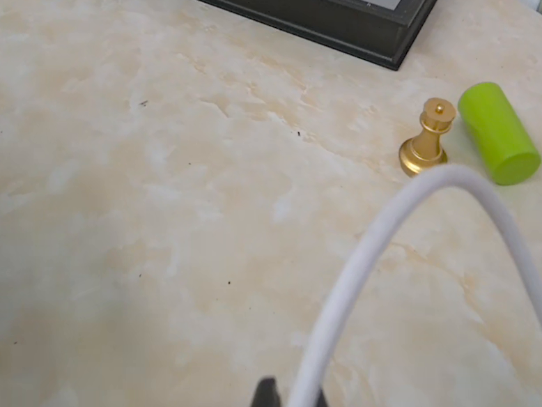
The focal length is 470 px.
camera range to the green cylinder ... 26.9 centimetres.
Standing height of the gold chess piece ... 4.5 centimetres.
